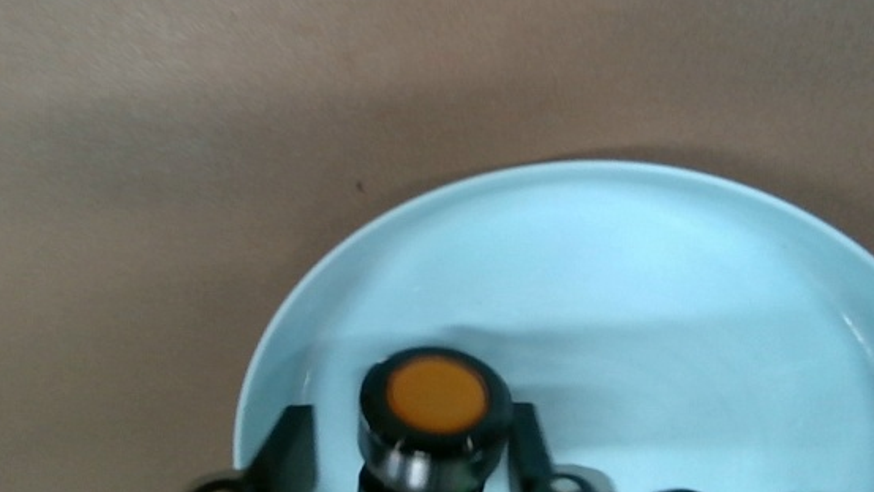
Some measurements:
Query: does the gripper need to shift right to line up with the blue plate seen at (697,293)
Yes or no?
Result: Yes.
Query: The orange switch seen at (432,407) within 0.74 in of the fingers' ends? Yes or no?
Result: No.
